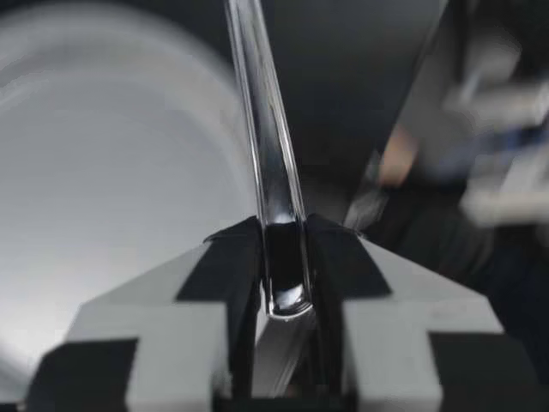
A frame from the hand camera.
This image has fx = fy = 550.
In the real scene, the point at (105, 49) and the point at (62, 161) are separated by 69 mm, point to point.
Along the camera's viewing axis, the point at (130, 140) is 317 mm out.
The point at (105, 49) lies at roughly 306 mm from the camera.
The actual distance between the point at (33, 205) and the point at (130, 140) is close to 66 mm.
The point at (62, 161) sits 289 mm from the camera.
